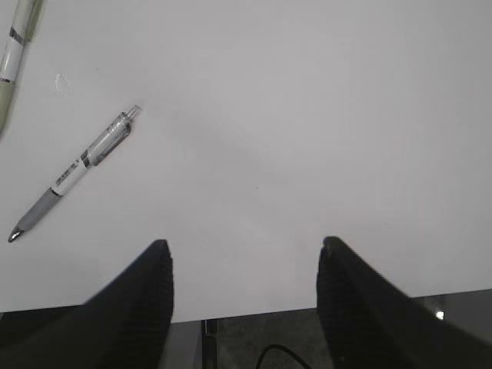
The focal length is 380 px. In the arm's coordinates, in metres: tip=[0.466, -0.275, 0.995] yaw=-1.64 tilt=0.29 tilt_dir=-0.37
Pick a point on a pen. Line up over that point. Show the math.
Pen: at (118, 130)
Going straight down, the gripper lands at: (218, 163)
Offset right in the picture ≈ -0.080 m
Offset up in the picture ≈ 0.030 m
Picture right, in the arm's axes = (cos(yaw), sin(yaw)) = (cos(-1.64), sin(-1.64)) = (-0.069, -0.998)
Picture up, in the arm's axes = (-sin(yaw), cos(yaw)) = (0.998, -0.069)
Move = offset right * picture right + offset up * picture up = -0.080 * (-0.069, -0.998) + 0.030 * (0.998, -0.069) = (0.035, 0.078) m
New position = tip + move = (0.466, -0.275) + (0.035, 0.078) = (0.501, -0.197) m
Length of the move = sqrt(0.035^2 + 0.078^2) = 0.085 m
Already lined up (within 0.02 m)? 0.085 >= 0.02, so no
